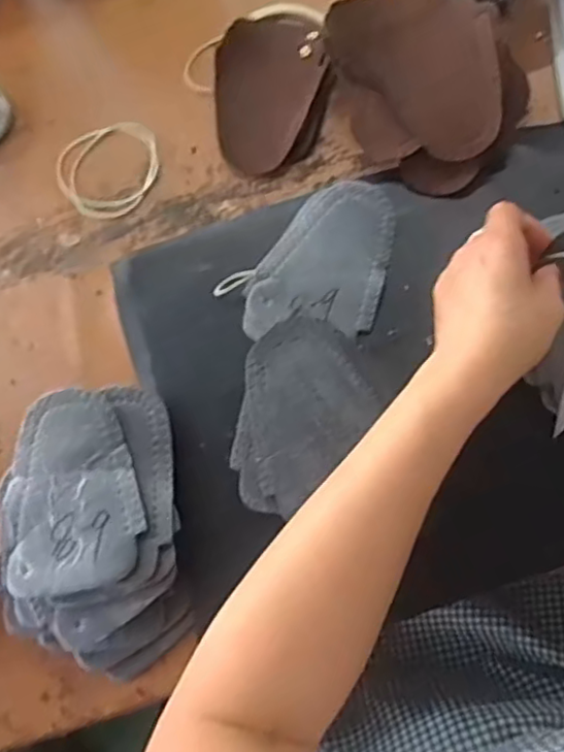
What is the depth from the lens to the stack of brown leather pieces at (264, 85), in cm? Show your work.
Edges: (272, 12), (271, 178)
Physical size across the view ≈ 13.3 cm
Apparent size = √((272 − 271)² + (178 − 12)²) = 166 px
Focal length ≈ 660 px
Distance from the camera = focal length × physical size / apparent size = 660 × 13.3 / 166 = 52.9 cm
